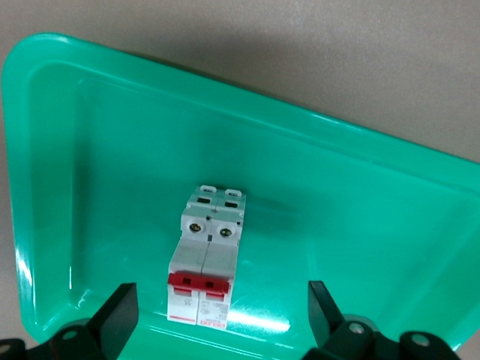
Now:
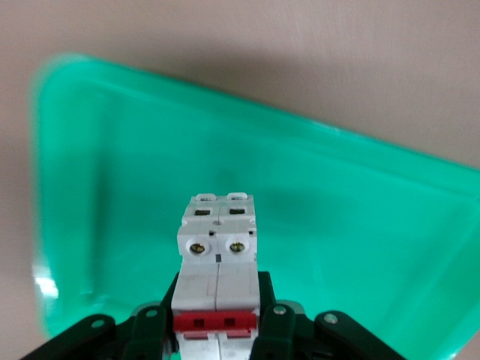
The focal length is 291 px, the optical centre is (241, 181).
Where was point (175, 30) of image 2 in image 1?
[162, 7]
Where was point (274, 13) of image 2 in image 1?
out of view
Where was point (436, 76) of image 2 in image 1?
[445, 64]
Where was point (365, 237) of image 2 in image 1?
[363, 234]
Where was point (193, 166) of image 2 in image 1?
[183, 158]
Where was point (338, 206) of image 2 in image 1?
[336, 202]
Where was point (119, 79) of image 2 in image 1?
[99, 61]
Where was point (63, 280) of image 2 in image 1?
[44, 277]
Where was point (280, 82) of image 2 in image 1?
[277, 69]
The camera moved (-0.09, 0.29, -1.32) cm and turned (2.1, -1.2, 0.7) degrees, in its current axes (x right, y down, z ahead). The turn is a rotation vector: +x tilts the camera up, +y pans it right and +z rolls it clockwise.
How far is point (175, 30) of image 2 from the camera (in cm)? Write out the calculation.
In image 1: (162, 7)
Lens distortion: small
Corrected for the turn = (162, 7) rotated by (-2.1, 1.2, -0.7) degrees = (168, 23)
Parallax in x = 168 − 175 = -7 px, too small to triangulate
Depth ≈ 17.8 cm
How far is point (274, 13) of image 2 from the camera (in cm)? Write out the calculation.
In image 1: out of view, so can't triangulate
Depth ≈ 16.9 cm
